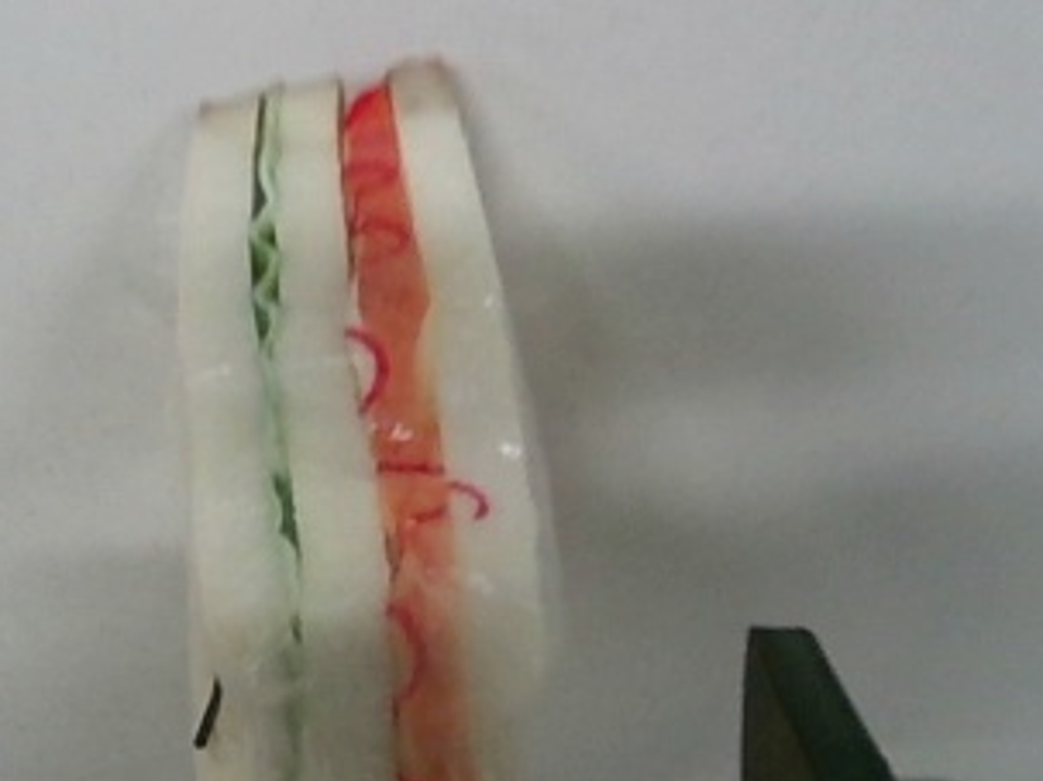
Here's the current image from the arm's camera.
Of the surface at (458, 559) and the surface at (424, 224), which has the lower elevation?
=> It's the surface at (424, 224).
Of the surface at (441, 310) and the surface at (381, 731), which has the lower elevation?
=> The surface at (441, 310) is lower.
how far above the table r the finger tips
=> The drop is 9.0 centimeters.
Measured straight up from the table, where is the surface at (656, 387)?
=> Its height is 0.0 centimeters.
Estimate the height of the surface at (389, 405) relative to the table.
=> It's 5.3 centimeters up.
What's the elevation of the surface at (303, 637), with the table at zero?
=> It's 7.8 centimeters up.
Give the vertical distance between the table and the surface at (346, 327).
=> Its height is 4.2 centimeters.
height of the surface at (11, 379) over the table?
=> It's 0.0 centimeters up.
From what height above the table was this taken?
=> The camera is at 24.6 centimeters.
